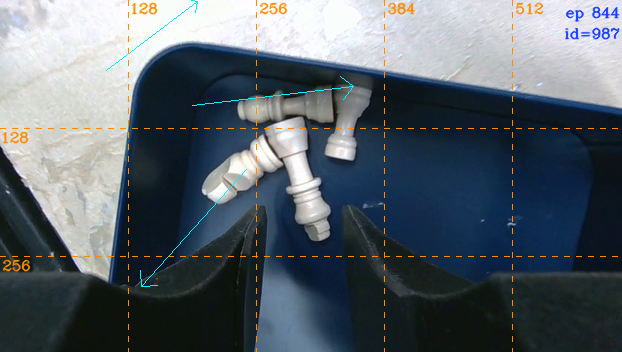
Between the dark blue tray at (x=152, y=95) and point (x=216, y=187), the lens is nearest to the dark blue tray at (x=152, y=95).
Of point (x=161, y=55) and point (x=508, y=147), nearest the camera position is point (x=161, y=55).
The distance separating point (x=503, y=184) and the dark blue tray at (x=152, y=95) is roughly 150 mm.
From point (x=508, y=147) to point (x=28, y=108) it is 235 mm.
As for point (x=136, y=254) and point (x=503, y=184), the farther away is point (x=503, y=184).
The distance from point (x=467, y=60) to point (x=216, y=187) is 126 mm.
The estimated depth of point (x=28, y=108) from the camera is 181 mm.
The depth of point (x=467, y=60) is 162 mm.
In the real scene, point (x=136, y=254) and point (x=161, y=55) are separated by 74 mm, point to point.
